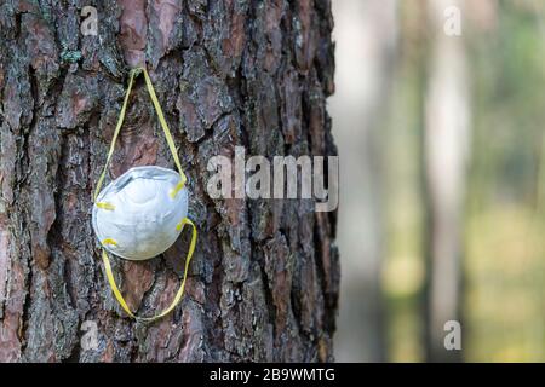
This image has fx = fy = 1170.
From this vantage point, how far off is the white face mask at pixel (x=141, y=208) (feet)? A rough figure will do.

Looks like 5 ft.

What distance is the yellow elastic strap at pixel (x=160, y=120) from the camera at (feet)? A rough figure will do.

Somewhere near 5 ft.

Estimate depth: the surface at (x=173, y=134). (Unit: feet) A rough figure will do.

Looks like 5 ft.

